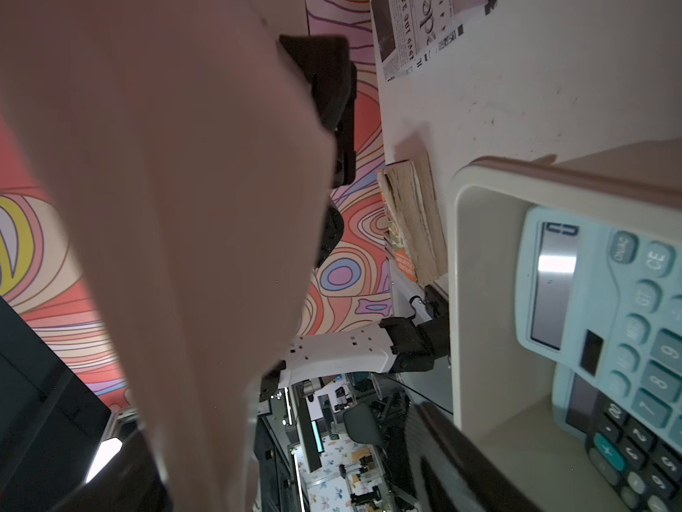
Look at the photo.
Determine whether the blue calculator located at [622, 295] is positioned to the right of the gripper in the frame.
yes
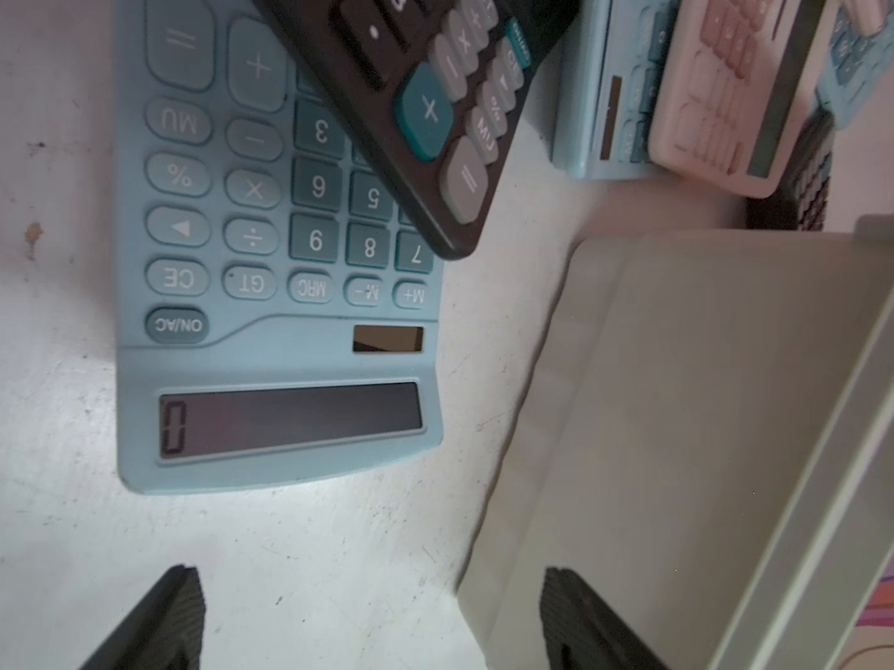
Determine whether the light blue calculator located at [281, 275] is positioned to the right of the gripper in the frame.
no
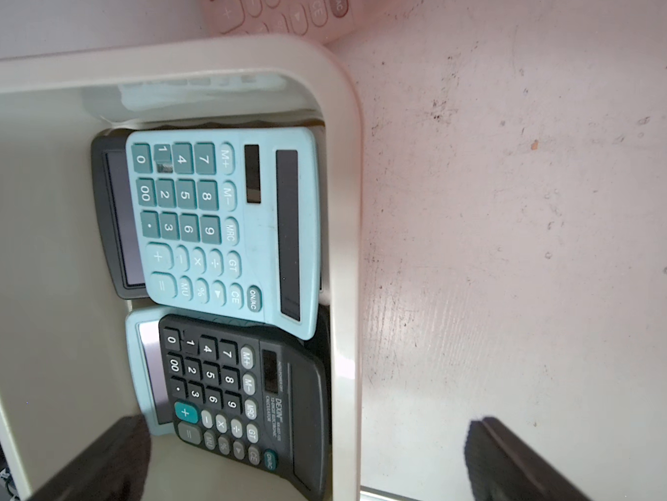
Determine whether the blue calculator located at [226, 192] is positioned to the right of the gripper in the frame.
no
